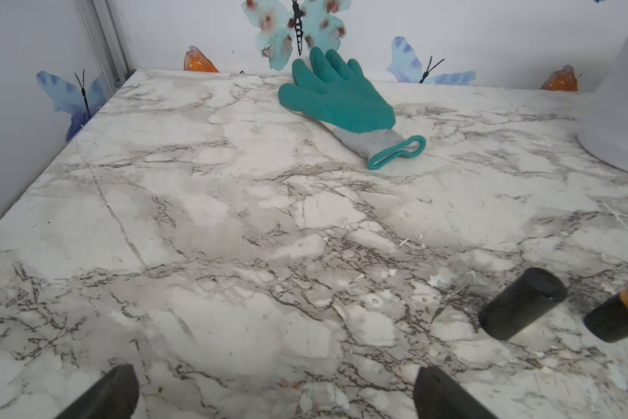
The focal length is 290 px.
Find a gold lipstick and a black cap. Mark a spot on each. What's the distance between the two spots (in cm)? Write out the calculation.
Gold lipstick: at (613, 324), depth ≈ 16.5 cm
Black cap: at (535, 291), depth ≈ 14.5 cm
Gap in the image plane ≈ 6.7 cm
Depth gap = 16.5 − 14.5 = 2.0 cm
Total distance = √(gap in the image plane² + depth gap²) = √(6.7² + 2.0²) = 7.0 cm
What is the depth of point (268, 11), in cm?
39.9
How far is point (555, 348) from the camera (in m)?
0.172
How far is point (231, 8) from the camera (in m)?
0.400
